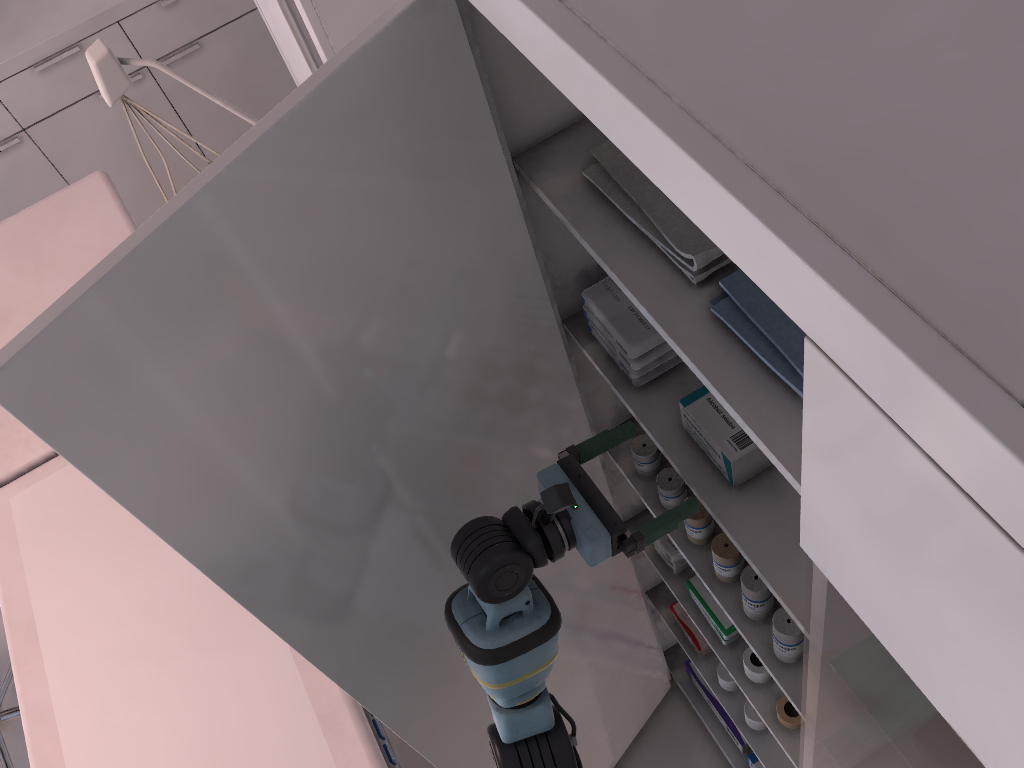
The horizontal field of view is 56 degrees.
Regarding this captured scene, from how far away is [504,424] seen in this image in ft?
3.855

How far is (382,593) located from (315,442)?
0.935ft

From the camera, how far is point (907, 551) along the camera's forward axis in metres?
0.541

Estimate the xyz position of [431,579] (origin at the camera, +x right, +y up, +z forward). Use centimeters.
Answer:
(-10.0, -24.3, 120.5)

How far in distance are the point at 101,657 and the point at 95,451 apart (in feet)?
5.119

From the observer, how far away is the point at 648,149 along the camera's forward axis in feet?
1.871

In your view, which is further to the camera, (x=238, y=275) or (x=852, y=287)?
(x=238, y=275)

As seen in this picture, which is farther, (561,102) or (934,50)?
(561,102)

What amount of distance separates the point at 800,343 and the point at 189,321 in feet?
1.614

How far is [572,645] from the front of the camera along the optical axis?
1.681 meters

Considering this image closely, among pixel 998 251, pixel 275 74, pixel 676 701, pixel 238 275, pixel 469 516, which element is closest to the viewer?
pixel 998 251

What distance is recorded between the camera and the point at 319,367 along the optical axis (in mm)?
880

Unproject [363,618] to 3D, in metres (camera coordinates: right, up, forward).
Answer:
(-0.172, -0.272, 1.124)

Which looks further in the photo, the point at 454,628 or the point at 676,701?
the point at 676,701

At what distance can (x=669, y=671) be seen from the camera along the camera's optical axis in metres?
2.329

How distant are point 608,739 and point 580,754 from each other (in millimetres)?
126

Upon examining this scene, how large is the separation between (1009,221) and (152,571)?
2074mm

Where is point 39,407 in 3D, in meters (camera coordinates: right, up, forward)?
(-0.330, -0.016, 0.679)

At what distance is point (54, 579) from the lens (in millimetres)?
2228

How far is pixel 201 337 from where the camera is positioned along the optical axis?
2.497ft

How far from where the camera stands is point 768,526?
3.458 ft

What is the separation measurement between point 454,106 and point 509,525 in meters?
0.431

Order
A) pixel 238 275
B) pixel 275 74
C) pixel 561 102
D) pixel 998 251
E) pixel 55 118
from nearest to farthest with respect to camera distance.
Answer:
pixel 998 251 → pixel 238 275 → pixel 561 102 → pixel 55 118 → pixel 275 74
